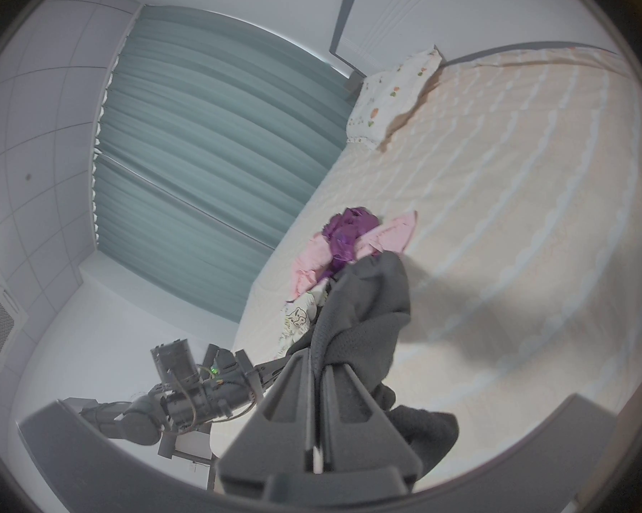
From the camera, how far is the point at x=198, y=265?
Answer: 2.1 m
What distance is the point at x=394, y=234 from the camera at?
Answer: 0.4 m
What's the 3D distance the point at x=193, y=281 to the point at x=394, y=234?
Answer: 2.7 m
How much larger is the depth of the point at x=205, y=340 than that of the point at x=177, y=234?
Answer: 0.4 m
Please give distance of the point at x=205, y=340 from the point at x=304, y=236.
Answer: 2.4 m
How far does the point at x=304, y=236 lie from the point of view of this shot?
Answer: 0.9 m
